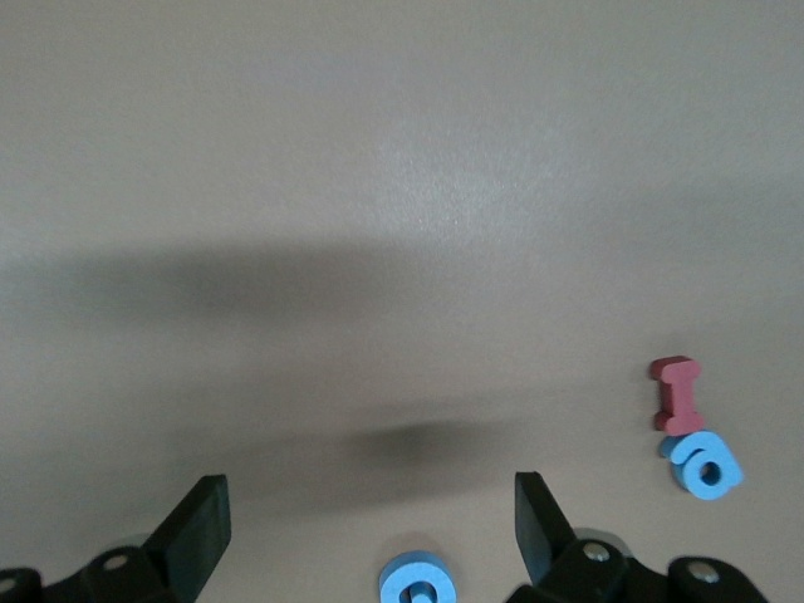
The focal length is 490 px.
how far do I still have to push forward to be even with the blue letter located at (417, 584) The blue letter located at (417, 584) is 39 mm ahead.
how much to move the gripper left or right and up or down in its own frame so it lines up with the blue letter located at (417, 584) In the gripper's frame, pointing the fingers straight at the blue letter located at (417, 584) calls for a shift of 17 mm to the right and 68 mm down.
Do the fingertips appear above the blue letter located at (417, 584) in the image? Yes.
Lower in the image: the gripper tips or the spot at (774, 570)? In the image, the spot at (774, 570) appears lower than the gripper tips.
